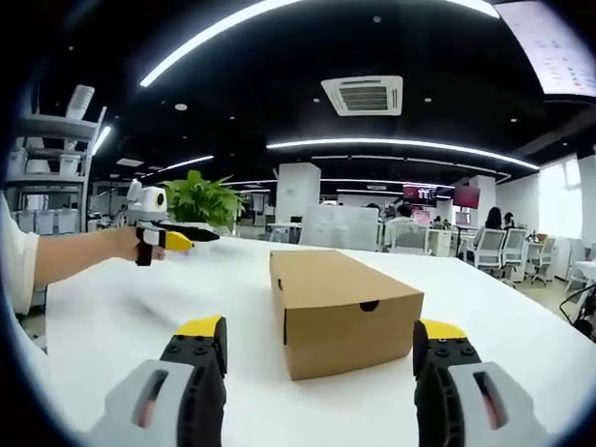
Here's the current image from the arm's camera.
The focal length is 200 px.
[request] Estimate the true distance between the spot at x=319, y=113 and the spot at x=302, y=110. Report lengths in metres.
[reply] 0.28m
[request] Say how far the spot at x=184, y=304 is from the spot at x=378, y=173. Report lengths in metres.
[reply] That's roughly 5.08m.
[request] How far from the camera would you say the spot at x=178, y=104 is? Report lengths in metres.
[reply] I'd say 2.63m.
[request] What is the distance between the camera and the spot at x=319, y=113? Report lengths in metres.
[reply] Estimated at 2.92m.
